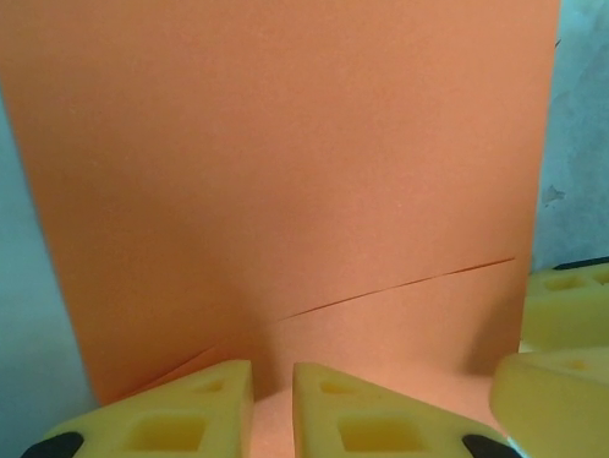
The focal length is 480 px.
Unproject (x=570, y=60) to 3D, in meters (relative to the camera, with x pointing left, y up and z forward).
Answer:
(-0.076, 0.048, 0.140)

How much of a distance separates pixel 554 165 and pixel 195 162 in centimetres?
11.9

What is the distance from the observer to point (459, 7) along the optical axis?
100 mm

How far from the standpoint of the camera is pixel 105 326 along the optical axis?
0.074 meters

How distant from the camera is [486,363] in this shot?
0.468 ft

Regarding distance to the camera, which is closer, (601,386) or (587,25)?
(601,386)

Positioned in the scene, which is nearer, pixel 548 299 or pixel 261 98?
pixel 261 98

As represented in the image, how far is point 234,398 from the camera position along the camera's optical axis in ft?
0.245

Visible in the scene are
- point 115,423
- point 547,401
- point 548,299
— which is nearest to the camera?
point 115,423

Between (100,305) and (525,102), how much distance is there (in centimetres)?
11.0

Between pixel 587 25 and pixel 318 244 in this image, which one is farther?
pixel 587 25

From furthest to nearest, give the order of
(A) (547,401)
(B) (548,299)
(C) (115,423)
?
(B) (548,299) → (A) (547,401) → (C) (115,423)

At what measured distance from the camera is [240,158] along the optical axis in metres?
0.079

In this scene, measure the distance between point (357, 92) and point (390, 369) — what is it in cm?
6.7

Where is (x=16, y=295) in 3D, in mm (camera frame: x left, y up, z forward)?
(41, -9, 65)

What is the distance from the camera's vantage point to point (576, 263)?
0.478 feet

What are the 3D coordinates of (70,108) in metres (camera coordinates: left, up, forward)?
(0.032, 0.016, 0.063)

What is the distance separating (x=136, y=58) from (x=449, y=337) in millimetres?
103

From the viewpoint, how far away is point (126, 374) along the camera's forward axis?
0.078 metres

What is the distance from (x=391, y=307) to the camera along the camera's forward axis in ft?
0.367

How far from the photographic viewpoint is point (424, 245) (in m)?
0.113

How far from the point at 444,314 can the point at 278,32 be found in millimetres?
82

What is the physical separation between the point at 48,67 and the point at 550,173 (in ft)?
0.459
